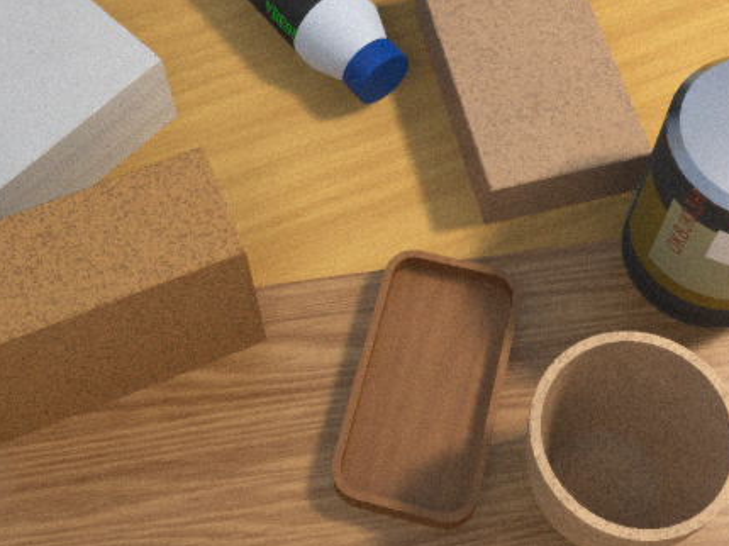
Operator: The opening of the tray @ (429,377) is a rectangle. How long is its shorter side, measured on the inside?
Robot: 53 mm
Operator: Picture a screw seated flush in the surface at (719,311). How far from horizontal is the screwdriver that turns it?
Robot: 0°
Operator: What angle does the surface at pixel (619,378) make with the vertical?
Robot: 8°
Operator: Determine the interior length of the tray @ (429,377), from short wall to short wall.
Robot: 105 mm
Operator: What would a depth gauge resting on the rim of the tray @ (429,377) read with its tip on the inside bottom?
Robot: 10 mm
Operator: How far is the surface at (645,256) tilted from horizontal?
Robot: 90°
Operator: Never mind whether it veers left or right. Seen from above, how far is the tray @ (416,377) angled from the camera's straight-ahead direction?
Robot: 17°
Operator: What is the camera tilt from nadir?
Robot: 24°
